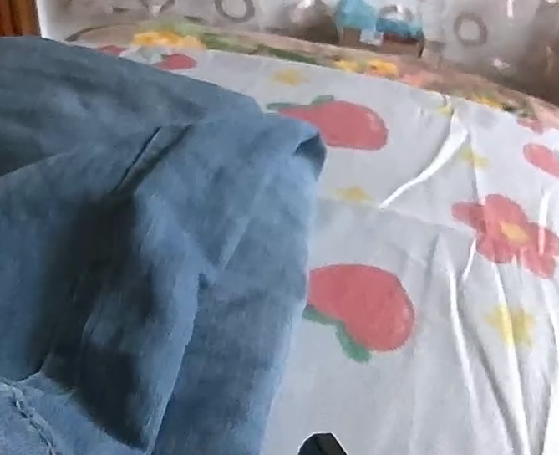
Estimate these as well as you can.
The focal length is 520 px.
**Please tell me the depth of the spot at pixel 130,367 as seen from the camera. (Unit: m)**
0.120 meters

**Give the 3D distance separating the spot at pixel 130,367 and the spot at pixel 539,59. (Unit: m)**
2.165 meters

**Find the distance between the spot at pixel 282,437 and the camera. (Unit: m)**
0.149 meters

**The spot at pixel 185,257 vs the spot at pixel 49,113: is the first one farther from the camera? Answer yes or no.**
no

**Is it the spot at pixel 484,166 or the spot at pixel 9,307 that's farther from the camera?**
the spot at pixel 484,166

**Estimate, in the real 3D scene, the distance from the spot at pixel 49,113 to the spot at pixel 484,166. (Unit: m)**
0.256 meters

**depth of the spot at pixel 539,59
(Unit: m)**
1.824 meters

